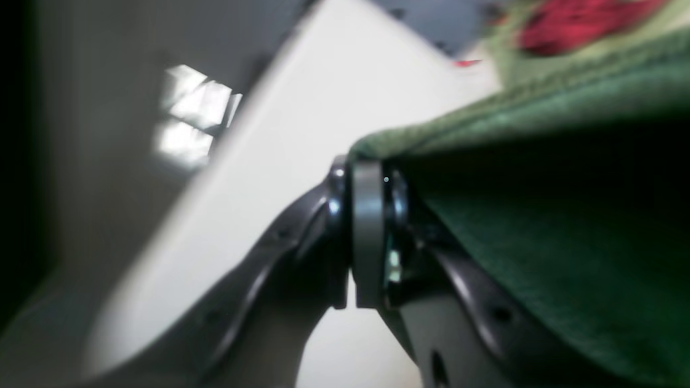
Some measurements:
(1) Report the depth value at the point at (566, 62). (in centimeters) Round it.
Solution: 65 cm
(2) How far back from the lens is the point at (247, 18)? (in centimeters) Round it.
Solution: 240 cm
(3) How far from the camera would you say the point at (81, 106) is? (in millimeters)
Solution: 2663 mm
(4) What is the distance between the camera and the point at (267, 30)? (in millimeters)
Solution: 2420 mm
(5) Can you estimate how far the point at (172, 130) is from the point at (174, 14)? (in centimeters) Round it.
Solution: 83 cm
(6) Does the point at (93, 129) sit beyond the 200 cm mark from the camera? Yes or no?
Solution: Yes
